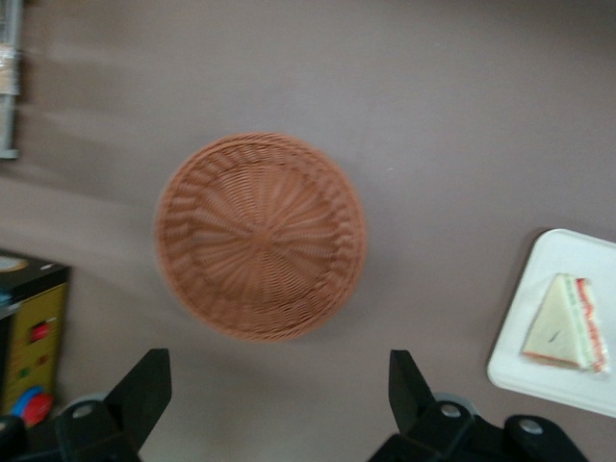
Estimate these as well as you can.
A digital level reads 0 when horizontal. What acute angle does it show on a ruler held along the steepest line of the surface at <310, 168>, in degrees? 58
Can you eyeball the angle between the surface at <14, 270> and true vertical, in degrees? 0
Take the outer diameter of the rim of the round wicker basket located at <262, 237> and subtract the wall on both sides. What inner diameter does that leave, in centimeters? 27.6
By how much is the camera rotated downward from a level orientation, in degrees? 81
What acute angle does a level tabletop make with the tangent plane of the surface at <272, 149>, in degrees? 56
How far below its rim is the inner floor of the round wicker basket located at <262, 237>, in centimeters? 4.5
